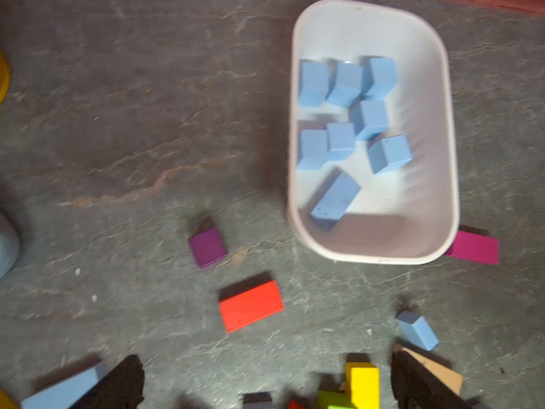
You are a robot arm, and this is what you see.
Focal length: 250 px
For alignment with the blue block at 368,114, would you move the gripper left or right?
right
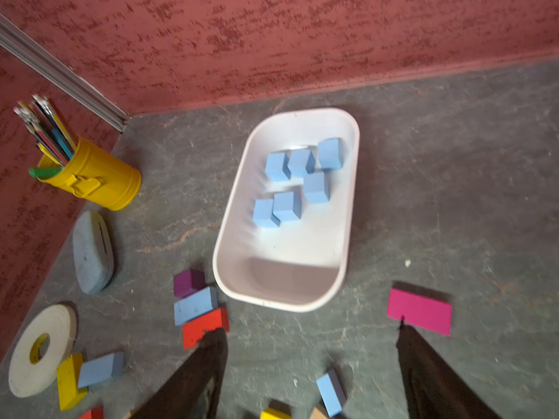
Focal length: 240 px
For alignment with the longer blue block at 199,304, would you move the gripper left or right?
left
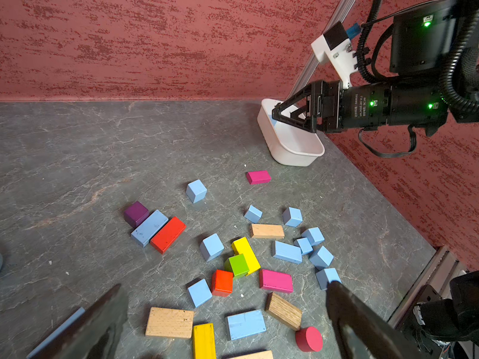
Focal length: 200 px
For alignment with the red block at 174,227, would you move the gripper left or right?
left
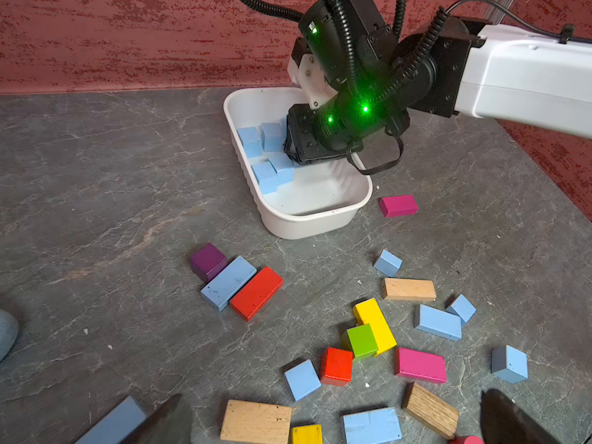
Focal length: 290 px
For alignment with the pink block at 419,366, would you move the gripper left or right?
right
